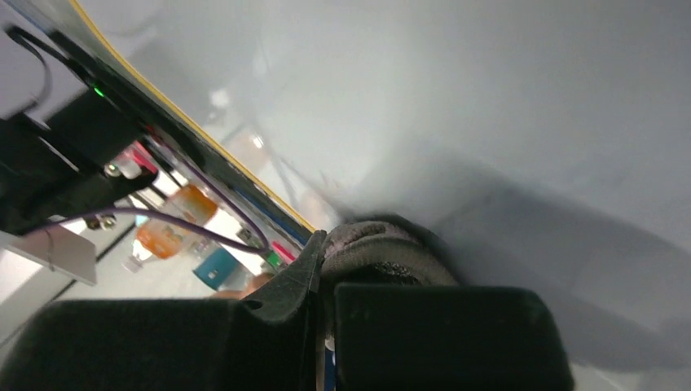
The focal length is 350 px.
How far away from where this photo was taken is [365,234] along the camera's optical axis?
0.394 ft

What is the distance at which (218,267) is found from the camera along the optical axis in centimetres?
253.6

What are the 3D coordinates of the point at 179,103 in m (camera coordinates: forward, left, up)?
(0.194, 0.095, 0.050)

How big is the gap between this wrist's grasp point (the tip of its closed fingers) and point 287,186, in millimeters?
39

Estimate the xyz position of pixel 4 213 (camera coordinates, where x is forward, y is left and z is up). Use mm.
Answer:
(268, 266, -15)

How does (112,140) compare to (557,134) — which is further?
(112,140)

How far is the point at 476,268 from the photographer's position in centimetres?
9.2

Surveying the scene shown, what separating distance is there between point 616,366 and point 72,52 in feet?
1.430

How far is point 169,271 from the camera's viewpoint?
2.718 metres

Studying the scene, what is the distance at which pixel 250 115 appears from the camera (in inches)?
4.80

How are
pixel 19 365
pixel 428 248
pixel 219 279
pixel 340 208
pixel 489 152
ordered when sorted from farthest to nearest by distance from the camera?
1. pixel 219 279
2. pixel 340 208
3. pixel 428 248
4. pixel 489 152
5. pixel 19 365

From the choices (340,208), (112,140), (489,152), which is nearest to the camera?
(489,152)

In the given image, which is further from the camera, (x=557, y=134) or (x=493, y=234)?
(x=493, y=234)

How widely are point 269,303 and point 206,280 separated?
2699mm

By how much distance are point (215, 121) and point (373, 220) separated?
0.095 m

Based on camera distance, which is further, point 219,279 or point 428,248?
point 219,279

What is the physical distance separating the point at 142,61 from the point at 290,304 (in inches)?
6.63

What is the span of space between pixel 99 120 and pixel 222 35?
29.5 cm

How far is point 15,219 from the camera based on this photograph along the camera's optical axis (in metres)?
0.278

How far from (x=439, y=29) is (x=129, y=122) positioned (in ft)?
1.180

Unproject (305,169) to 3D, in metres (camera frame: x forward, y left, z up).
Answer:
(0.127, 0.016, 0.009)

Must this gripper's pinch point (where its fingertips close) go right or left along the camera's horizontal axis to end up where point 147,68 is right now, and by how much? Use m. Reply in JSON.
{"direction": "left", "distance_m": 0.101}

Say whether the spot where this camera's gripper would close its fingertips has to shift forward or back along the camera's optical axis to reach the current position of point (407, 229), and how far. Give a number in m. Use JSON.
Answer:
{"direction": "back", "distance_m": 0.044}

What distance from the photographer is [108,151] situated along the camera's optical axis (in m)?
0.322

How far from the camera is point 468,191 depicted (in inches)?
2.63

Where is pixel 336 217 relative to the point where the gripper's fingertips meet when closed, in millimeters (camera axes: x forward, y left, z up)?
(2, 1, 9)

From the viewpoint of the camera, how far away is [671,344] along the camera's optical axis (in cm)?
6.1
